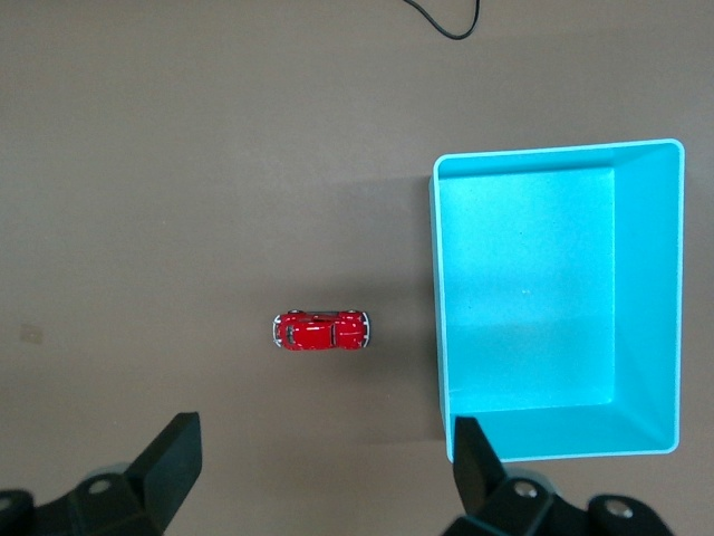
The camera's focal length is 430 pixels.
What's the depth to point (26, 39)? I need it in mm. ~503 mm
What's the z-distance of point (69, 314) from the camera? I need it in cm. ~54.1 cm
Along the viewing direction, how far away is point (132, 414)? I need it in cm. ~55.5 cm
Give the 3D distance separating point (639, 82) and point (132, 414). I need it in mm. ~743 mm
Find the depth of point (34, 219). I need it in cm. ~52.7 cm
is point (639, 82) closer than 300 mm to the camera No
